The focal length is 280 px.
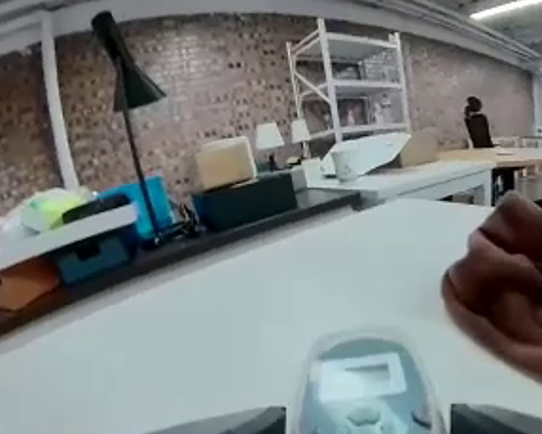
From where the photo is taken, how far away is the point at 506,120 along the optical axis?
4.31m

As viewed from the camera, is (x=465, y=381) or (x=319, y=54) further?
(x=319, y=54)

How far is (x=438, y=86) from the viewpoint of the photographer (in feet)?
11.92

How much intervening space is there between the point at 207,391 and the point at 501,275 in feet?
0.59

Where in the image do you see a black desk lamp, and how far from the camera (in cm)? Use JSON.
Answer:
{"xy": [139, 82], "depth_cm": 67.7}

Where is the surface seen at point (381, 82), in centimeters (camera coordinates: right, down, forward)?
(101.1, -136.7, 262.7)

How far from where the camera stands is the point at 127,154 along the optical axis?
255.9 centimetres

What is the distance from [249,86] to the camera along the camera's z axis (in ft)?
9.31

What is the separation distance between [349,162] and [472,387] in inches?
29.44

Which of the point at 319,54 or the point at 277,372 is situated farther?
the point at 319,54

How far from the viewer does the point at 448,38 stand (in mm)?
3524

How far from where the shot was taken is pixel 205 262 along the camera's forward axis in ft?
1.91

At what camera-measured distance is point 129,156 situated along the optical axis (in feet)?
8.41

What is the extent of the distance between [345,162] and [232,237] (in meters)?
0.40

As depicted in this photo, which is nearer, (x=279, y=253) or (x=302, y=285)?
(x=302, y=285)

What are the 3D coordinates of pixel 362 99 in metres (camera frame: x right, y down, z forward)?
(0.975, -1.368, 3.115)

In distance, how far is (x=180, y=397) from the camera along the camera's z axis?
0.15 m

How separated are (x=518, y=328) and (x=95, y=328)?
35.9 centimetres
